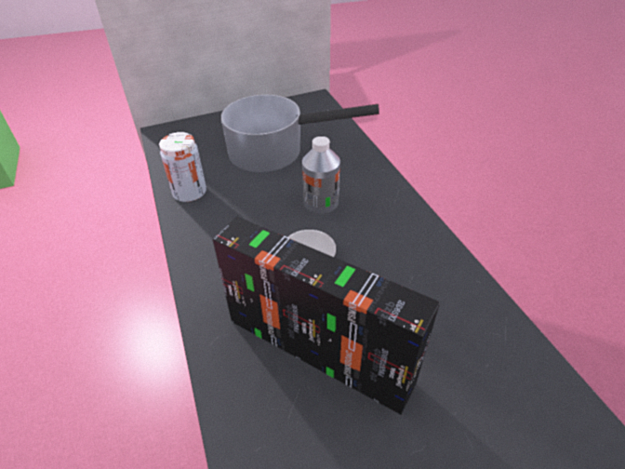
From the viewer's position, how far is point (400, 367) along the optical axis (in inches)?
21.03

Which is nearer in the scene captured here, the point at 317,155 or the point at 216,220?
the point at 317,155

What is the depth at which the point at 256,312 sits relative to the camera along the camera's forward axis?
64.3 centimetres

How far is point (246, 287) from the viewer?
612 mm

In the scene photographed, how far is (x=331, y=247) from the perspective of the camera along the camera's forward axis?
803mm

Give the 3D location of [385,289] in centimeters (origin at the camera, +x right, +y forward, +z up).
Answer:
(8.2, 52.0, -6.2)

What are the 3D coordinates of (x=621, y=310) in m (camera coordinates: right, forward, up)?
(1.004, 1.553, -0.247)

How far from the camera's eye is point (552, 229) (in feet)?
5.999

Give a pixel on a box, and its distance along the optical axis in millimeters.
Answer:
[325,311], 545 millimeters

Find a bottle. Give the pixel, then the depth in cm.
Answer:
(321, 177), 83.0 cm

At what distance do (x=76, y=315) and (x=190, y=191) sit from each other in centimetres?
94.3

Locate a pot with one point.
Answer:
[271, 119]

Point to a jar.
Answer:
(182,167)

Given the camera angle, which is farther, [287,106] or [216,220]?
[287,106]

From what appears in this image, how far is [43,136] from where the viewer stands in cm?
239.9

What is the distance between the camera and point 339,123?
112.9cm

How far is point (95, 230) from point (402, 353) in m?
1.684

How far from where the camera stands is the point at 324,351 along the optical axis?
0.608m

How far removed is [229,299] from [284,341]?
10.0 centimetres

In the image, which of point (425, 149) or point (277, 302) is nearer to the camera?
point (277, 302)

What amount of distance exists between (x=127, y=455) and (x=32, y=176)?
1.536 m
